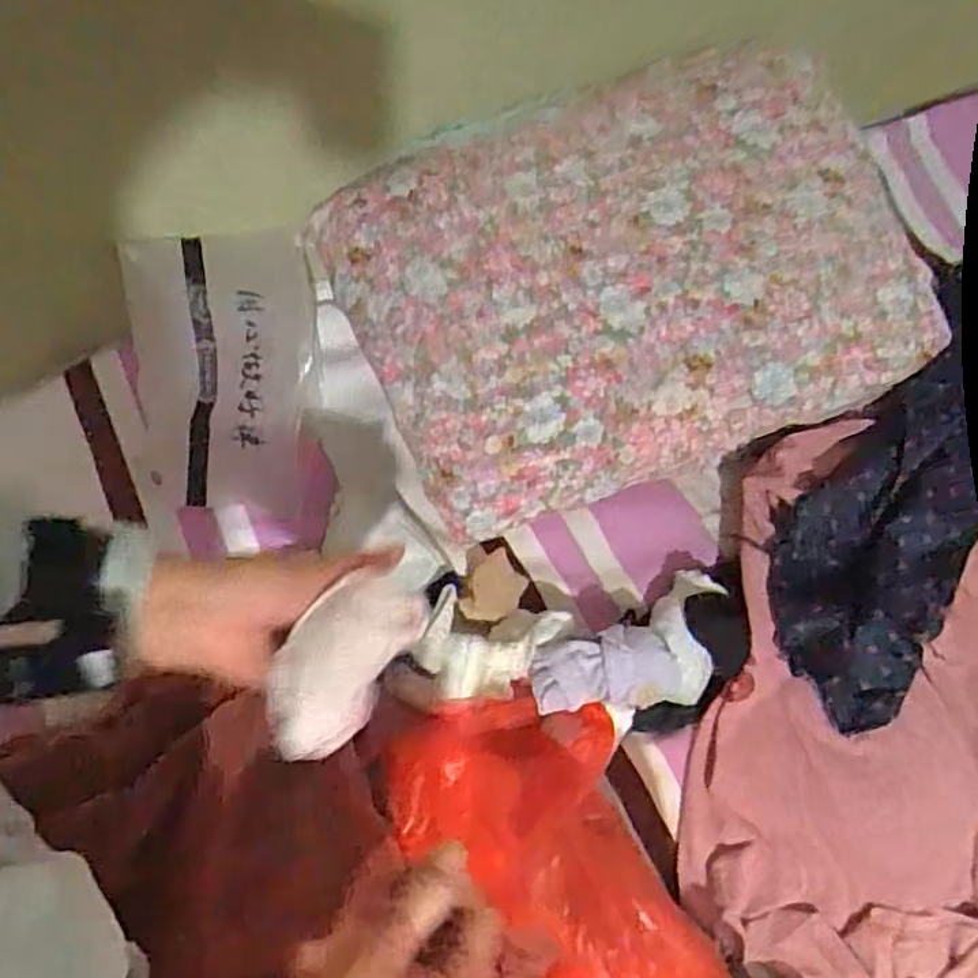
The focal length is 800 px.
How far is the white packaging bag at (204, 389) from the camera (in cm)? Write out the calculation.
Endpoints: (204, 236), (221, 507)
Actual span: about 22.4 cm
Span in pixels = sqrt((221 - 204)^2 + (507 - 236)^2) = 272 px
Distance from the camera = focal length * actual span / span in pixels = 800 * 22.4 / 272 = 65.9 cm
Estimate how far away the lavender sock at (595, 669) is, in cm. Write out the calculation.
Endpoints: (532, 693), (673, 655)
Actual span: about 10.9 cm
Span in pixels = sqrt((673 - 532)^2 + (693 - 655)^2) = 146 px
Distance from the camera = focal length * actual span / span in pixels = 800 * 10.9 / 146 = 59.7 cm
